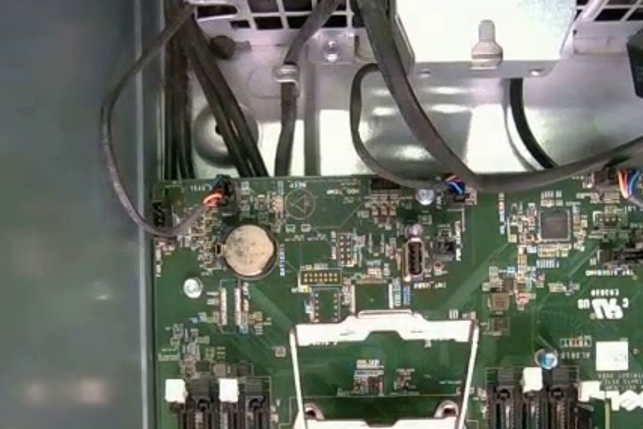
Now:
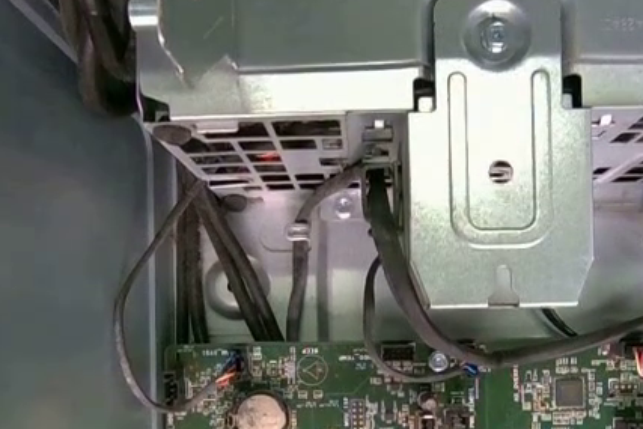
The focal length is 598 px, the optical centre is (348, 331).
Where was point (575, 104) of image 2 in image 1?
out of view
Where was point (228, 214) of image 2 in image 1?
[216, 59]
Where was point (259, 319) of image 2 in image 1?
[247, 160]
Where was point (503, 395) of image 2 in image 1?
[489, 227]
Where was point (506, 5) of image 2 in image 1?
out of view
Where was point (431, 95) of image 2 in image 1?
out of view
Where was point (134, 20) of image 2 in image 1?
out of view
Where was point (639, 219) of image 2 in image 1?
[623, 62]
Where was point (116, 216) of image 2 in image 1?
[104, 24]
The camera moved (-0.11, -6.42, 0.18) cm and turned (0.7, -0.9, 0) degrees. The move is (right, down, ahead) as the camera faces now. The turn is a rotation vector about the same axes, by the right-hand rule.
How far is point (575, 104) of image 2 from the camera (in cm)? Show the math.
Same point in image 1: out of view, so can't triangulate
Depth by eye ≈ 16.0 cm
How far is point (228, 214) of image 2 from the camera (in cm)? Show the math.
Same point in image 1: (216, 59)
Lens distortion: small
Without the rotation = (216, 59) rotated by (-0.7, 0.9, 0) degrees = (227, 69)
Shift in y = 69 - 214 = -145 px
Pixels from centre = 69 - 331 = -262 px
Depth = (focal length × move down - pixels from centre × move ahead) / shift = (598 × (-6.42) - (-262) × 0.18) / (-145) = (-3839.16 - (-47.16)) / (-145) = -3792 / (-145) = 26.2 cm
